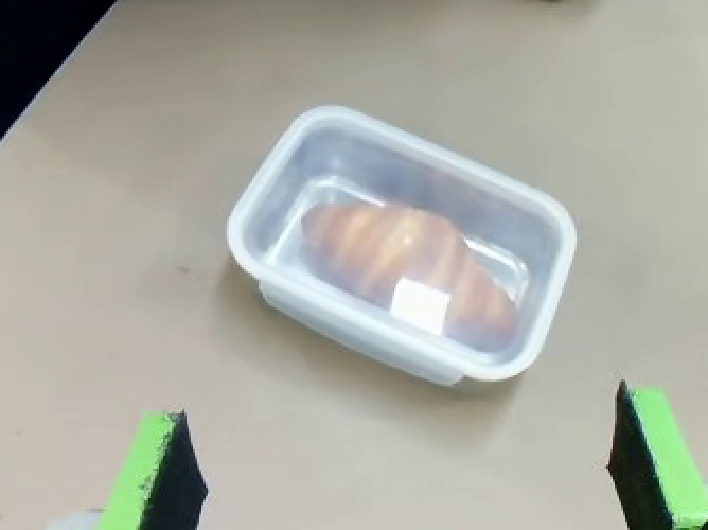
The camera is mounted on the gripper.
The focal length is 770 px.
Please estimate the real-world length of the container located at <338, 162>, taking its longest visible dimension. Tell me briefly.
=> About 19.7 centimetres.
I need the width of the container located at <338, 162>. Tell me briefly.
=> Roughly 13.8 centimetres.
